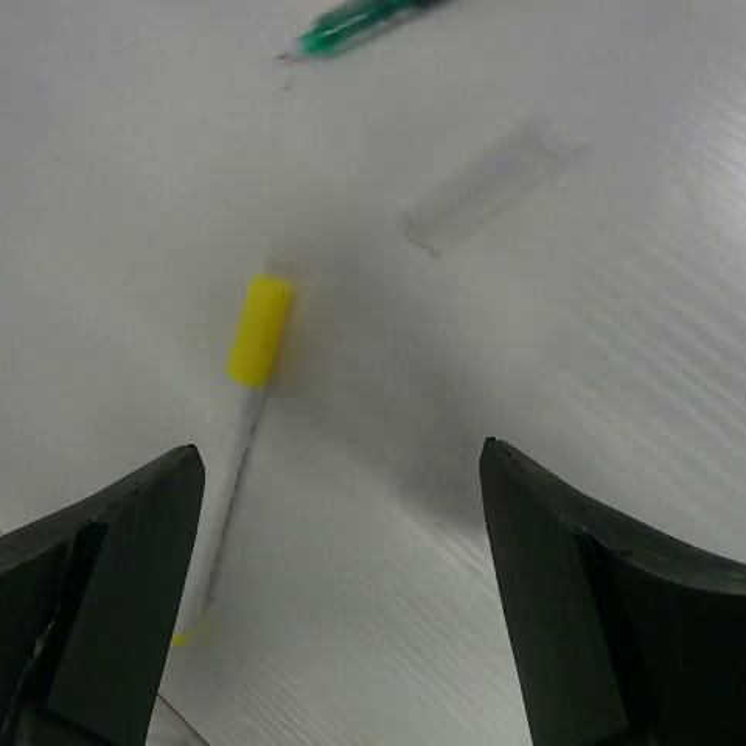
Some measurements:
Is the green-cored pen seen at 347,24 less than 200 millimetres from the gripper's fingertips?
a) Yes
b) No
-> a
